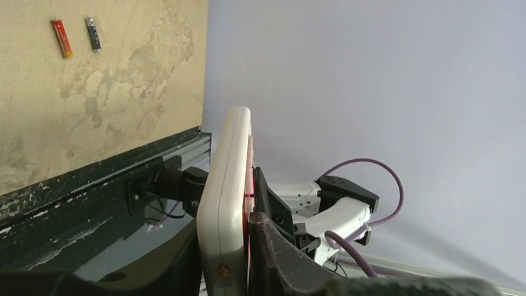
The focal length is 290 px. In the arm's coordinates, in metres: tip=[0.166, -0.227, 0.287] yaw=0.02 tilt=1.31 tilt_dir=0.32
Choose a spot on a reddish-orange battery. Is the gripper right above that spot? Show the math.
Reddish-orange battery: pixel (57, 23)
Where the gripper would land: left of the picture
Error right in the picture ≈ 0.190 m
Error up in the picture ≈ 0.061 m
Picture right, in the arm's axes = (cos(yaw), sin(yaw)) = (cos(0.02), sin(0.02)) = (1.000, 0.020)
Picture up, in the arm's axes = (-sin(yaw), cos(yaw)) = (-0.020, 1.000)
Move = error right × picture right + error up × picture up = 0.190 × (1.000, 0.020) + 0.061 × (-0.020, 1.000) = (0.189, 0.065) m
New position = tip + move = (0.166, -0.227) + (0.189, 0.065) = (0.355, -0.162) m
Distance to move = √(0.189² + 0.065²) = 0.200 m
Lined up (within 0.02 m)? 0.200 ≥ 0.02, so no
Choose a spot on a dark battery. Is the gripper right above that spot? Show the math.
Dark battery: pixel (95, 42)
Where the gripper would land: left of the picture
Error right in the picture ≈ 0.243 m
Error up in the picture ≈ 0.033 m
Picture right, in the arm's axes = (cos(yaw), sin(yaw)) = (cos(0.02), sin(0.02)) = (1.000, 0.020)
Picture up, in the arm's axes = (-sin(yaw), cos(yaw)) = (-0.020, 1.000)
Move = error right × picture right + error up × picture up = 0.243 × (1.000, 0.020) + 0.033 × (-0.020, 1.000) = (0.242, 0.038) m
New position = tip + move = (0.166, -0.227) + (0.242, 0.038) = (0.408, -0.189) m
Distance to move = √(0.242² + 0.038²) = 0.245 m
Lined up (within 0.02 m)? 0.245 ≥ 0.02, so no
